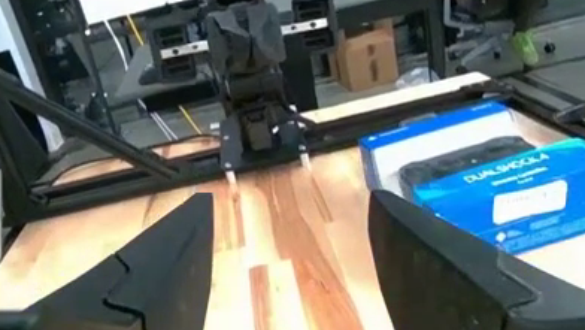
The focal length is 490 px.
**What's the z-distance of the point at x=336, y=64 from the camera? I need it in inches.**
133.0 in

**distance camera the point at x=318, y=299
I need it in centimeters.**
43.3 cm

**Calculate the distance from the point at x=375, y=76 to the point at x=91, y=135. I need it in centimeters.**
287.5 cm

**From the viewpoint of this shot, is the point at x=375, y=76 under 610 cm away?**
Yes

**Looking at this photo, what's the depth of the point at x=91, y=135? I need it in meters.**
0.635 m

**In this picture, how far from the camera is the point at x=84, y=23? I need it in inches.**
120.5 in

